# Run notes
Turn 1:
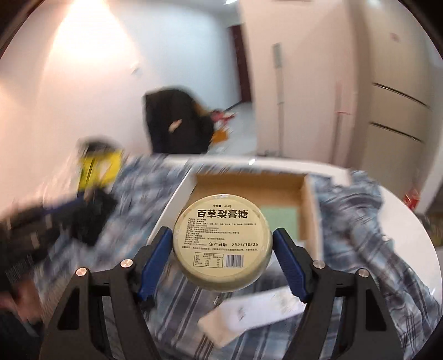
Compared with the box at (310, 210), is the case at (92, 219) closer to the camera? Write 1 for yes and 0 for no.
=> 1
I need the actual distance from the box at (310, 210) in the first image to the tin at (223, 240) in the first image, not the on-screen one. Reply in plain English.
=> Approximately 19.7cm.
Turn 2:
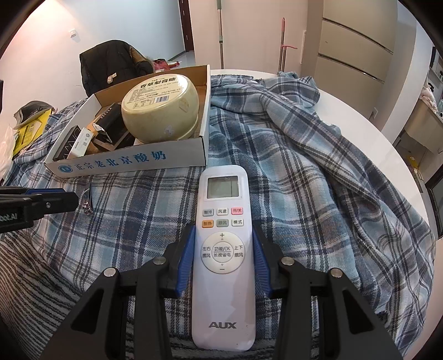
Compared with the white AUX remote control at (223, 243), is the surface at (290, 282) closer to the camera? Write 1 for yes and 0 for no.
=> 1
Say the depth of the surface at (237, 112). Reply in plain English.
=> Estimated at 21.9cm.
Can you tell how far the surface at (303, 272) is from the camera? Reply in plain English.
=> Its depth is about 6.7cm.
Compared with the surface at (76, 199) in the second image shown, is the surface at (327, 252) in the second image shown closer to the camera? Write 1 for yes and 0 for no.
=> 1
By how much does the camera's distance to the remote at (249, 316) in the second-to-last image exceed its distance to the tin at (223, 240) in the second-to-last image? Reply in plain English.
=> Approximately 3.9cm.
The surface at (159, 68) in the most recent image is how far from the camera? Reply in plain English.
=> Close to 193.1cm.
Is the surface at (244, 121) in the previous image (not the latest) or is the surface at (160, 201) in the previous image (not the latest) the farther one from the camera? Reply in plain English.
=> It would be the surface at (244, 121) in the previous image (not the latest).
